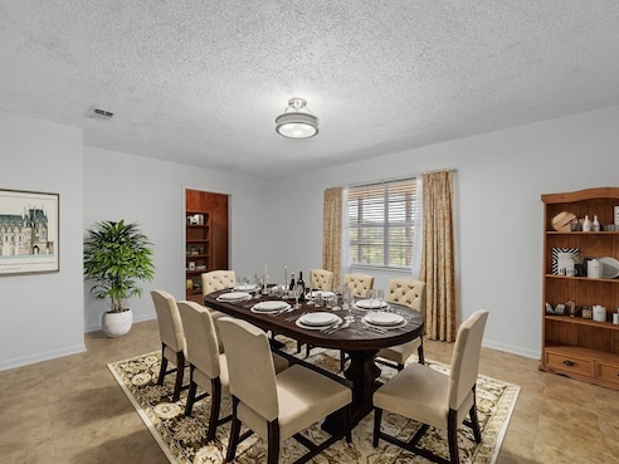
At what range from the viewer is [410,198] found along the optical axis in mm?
4675

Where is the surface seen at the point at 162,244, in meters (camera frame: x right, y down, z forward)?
(-2.56, 0.23, 5.32)

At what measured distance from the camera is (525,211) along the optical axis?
3632 millimetres

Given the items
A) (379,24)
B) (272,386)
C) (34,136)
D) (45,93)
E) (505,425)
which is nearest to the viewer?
(272,386)

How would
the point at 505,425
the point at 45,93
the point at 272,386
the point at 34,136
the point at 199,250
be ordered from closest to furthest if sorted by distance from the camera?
the point at 272,386
the point at 505,425
the point at 45,93
the point at 34,136
the point at 199,250

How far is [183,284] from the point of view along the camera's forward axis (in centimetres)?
554

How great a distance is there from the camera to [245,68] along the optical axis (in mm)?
2389

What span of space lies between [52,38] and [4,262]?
244cm

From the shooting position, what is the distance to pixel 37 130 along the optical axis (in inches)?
132

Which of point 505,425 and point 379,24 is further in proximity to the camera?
point 505,425

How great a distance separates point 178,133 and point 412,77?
2.88m

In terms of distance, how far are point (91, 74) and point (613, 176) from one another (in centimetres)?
492

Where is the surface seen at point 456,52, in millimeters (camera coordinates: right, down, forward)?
(1030, -1260, 2207)

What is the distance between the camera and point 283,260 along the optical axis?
6.58m

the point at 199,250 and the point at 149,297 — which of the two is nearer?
the point at 149,297

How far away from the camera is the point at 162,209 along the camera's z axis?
5321 mm

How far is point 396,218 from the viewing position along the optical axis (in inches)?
190

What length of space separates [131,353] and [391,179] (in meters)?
4.27

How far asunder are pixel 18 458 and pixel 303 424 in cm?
188

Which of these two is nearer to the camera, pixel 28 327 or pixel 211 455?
pixel 211 455

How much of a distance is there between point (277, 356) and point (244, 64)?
2268mm

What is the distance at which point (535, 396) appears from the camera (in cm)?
267

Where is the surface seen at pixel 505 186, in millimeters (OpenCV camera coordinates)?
(2385, -544, 3783)
